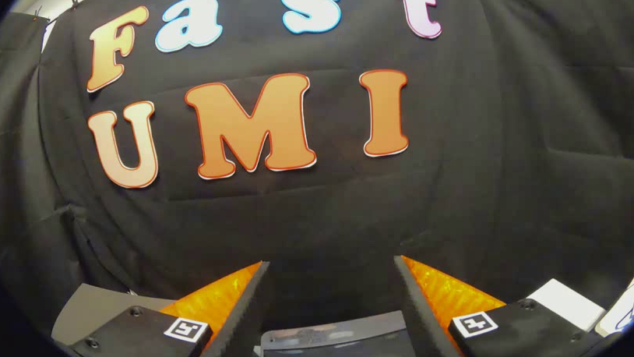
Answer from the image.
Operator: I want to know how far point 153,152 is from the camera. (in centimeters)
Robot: 65.7 cm
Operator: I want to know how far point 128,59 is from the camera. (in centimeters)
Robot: 56.6 cm
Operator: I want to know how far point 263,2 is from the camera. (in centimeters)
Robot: 60.8 cm
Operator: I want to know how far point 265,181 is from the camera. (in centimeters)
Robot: 73.7 cm
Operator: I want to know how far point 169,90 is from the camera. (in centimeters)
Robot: 61.9 cm
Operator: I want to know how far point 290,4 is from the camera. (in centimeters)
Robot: 62.6 cm
